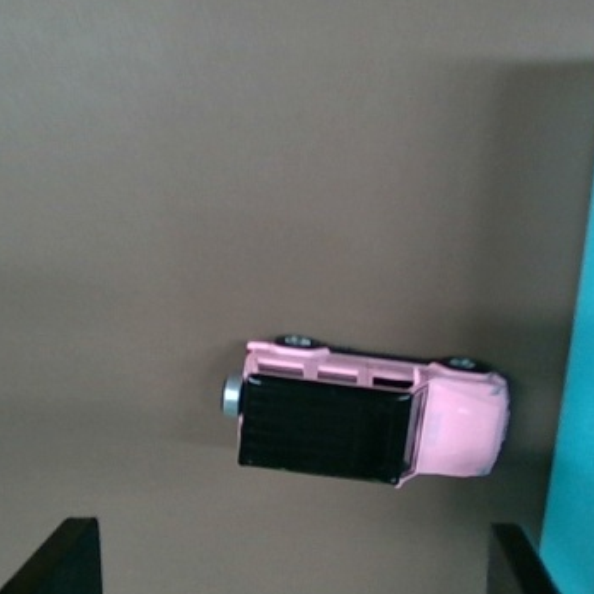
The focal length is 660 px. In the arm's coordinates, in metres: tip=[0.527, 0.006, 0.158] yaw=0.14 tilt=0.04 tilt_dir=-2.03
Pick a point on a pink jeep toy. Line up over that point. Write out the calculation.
Pink jeep toy: pixel (318, 410)
Spot straight below the gripper: (322, 394)
Error right in the image ~ -0.002 m
Error up in the image ~ -0.008 m
Image right, in the arm's axes = (cos(yaw), sin(yaw)) = (cos(0.14), sin(0.14)) = (0.990, 0.140)
Image up, in the arm's axes = (-sin(yaw), cos(yaw)) = (-0.140, 0.990)
Move = error right * image right + error up * image up = -0.002 * (0.990, 0.140) + (-0.008) * (-0.140, 0.990) = (-0.001, -0.008) m
Goal = tip + move = (0.527, 0.006) + (-0.001, -0.008) = (0.526, -0.002) m
Length of the move = sqrt((-0.001)**2 + (-0.008)**2) = 0.008 m
Lined up before moving (within 0.02 m)? 0.008 < 0.02, so yes
